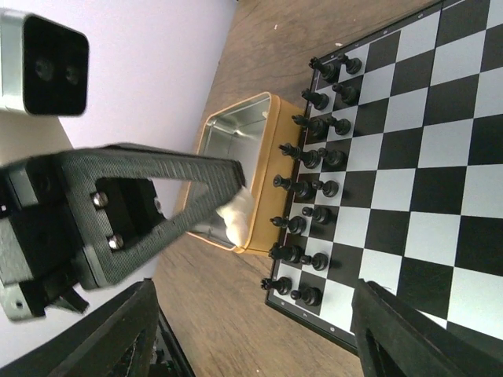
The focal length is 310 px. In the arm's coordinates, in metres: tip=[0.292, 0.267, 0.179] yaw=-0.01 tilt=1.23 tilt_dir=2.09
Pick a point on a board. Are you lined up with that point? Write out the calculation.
Board: at (416, 227)
Where the gripper would land, going straight down: (471, 327)
Offset right in the image ≈ -0.013 m
Offset up in the image ≈ 0.063 m
Image right, in the arm's axes = (cos(yaw), sin(yaw)) = (cos(-0.01), sin(-0.01)) = (1.000, -0.010)
Image up, in the arm's axes = (-sin(yaw), cos(yaw)) = (0.010, 1.000)
Move = offset right * image right + offset up * image up = -0.013 * (1.000, -0.010) + 0.063 * (0.010, 1.000) = (-0.012, 0.063) m
Target = tip + move = (0.292, 0.267) + (-0.012, 0.063) = (0.280, 0.330) m
Length of the move = sqrt((-0.012)^2 + 0.063^2) = 0.064 m
Lined up (within 0.02 m)? 0.064 >= 0.02, so no
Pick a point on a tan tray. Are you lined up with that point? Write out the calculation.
Tan tray: at (245, 133)
Where the gripper would land, going straight down: (471, 327)
Offset right in the image ≈ -0.232 m
Offset up in the image ≈ 0.295 m
Image right, in the arm's axes = (cos(yaw), sin(yaw)) = (cos(-0.01), sin(-0.01)) = (1.000, -0.010)
Image up, in the arm's axes = (-sin(yaw), cos(yaw)) = (0.010, 1.000)
Move = offset right * image right + offset up * image up = -0.232 * (1.000, -0.010) + 0.295 * (0.010, 1.000) = (-0.229, 0.297) m
Target = tip + move = (0.292, 0.267) + (-0.229, 0.297) = (0.063, 0.564) m
Length of the move = sqrt((-0.229)^2 + 0.297^2) = 0.375 m
Lined up (within 0.02 m)? 0.375 >= 0.02, so no
